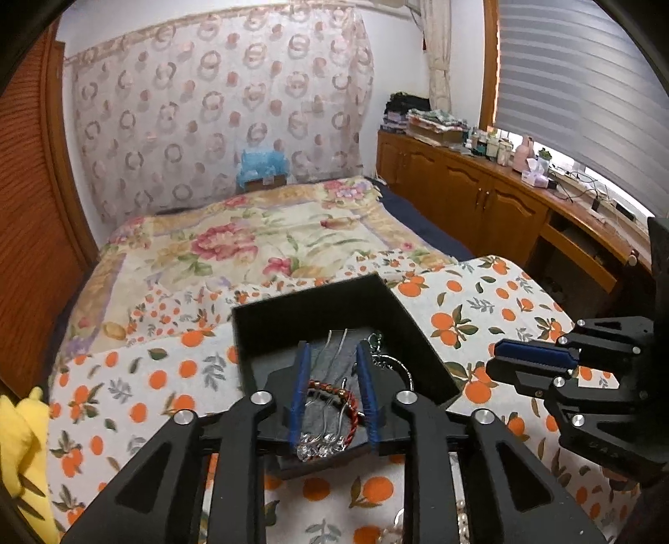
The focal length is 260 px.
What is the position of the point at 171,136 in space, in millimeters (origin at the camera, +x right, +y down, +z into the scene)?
(-1138, -1033, 1303)

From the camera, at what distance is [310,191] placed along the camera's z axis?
1222 millimetres

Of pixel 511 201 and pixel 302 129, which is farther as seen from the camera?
pixel 302 129

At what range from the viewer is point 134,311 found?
1.877 feet

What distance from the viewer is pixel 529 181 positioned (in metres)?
0.94

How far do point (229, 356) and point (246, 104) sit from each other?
1.87 m

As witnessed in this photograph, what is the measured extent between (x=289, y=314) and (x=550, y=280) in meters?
1.69

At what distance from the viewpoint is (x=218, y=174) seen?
5.407 ft

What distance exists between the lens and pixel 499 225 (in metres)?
1.15

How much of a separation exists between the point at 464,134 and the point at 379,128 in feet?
2.50

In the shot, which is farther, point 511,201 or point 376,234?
point 511,201

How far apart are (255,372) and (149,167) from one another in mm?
1941

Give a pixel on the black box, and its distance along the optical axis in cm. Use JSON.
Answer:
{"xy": [292, 309], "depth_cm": 21.0}

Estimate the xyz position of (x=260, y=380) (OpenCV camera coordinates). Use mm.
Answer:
(-63, 81, 202)

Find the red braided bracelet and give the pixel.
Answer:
[334, 408]

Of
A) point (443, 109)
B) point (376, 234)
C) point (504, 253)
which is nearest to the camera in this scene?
point (376, 234)

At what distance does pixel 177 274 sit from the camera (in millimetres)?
748

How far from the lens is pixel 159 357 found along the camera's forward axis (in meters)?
0.21

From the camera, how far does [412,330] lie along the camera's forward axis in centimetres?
18.6
